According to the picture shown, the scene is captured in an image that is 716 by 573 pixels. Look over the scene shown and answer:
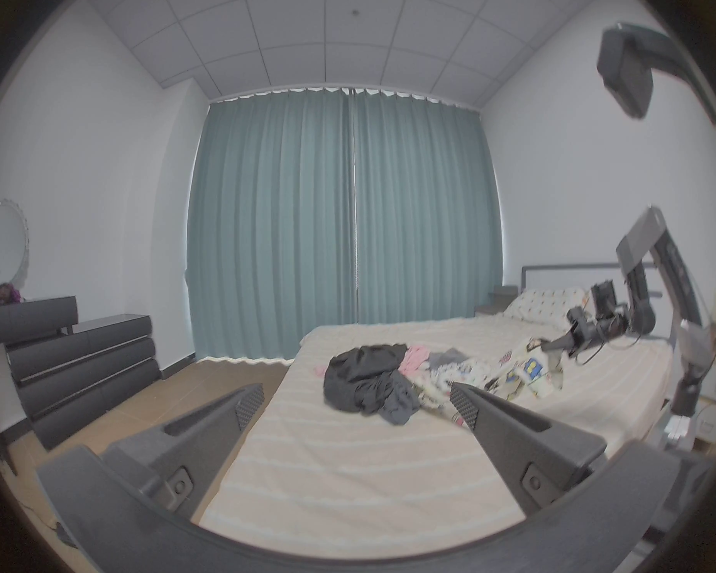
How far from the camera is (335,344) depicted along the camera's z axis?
1088 mm

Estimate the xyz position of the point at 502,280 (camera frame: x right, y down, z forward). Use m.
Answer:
(1.628, -0.067, 1.959)

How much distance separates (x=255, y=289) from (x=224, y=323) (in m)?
0.492

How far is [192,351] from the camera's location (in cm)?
161.5

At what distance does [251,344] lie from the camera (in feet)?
5.739

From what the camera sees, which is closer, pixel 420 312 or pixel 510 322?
pixel 510 322

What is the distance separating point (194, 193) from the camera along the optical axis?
5.076 ft

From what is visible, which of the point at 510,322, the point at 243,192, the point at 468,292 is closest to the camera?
the point at 510,322

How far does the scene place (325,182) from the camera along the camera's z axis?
171.2cm

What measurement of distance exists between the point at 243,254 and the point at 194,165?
1.190 meters

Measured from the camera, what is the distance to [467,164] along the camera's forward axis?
1.849 meters

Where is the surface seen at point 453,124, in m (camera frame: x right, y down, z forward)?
(1.122, -1.892, 1.806)

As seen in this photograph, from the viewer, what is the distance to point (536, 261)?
147.4cm

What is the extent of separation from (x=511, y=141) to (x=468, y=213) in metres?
0.977

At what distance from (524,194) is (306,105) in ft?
7.924

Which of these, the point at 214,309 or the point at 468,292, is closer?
the point at 214,309

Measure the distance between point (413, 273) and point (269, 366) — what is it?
1623 millimetres

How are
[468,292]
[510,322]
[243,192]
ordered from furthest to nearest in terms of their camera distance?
[468,292], [243,192], [510,322]

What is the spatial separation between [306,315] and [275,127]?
6.314 feet

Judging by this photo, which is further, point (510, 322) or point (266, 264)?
point (266, 264)

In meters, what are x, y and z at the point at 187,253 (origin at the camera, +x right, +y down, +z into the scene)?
(-1.675, -0.324, 1.570)

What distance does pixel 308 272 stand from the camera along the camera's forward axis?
69.34 inches

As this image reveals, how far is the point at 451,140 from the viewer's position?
5.950ft
